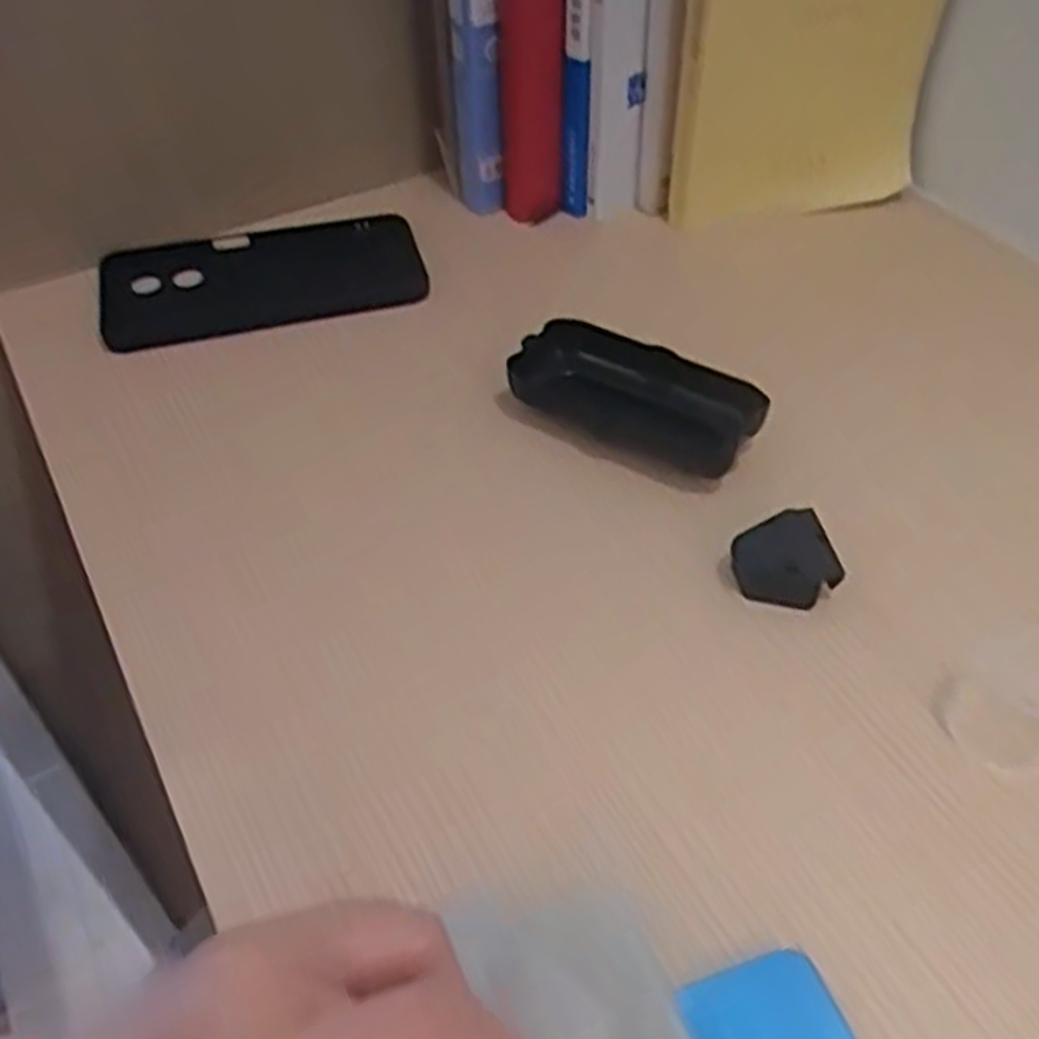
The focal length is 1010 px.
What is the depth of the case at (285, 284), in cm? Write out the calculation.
Edges: (98, 307), (420, 253)
Real size ≈ 17.3 cm
Size in the image = sqrt((420 - 98)^2 + (307 - 253)^2) = 326 px
Distance from the camera = focal length * real size / size in the image = 1010 * 17.3 / 326 = 53.6 cm
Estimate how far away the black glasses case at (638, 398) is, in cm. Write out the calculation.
Edges: (520, 341), (759, 431)
Real size ≈ 11.5 cm
Size in the image = sqrt((759 - 520)^2 + (431 - 341)^2) = 255 px
Distance from the camera = focal length * real size / size in the image = 1010 * 11.5 / 255 = 45.5 cm
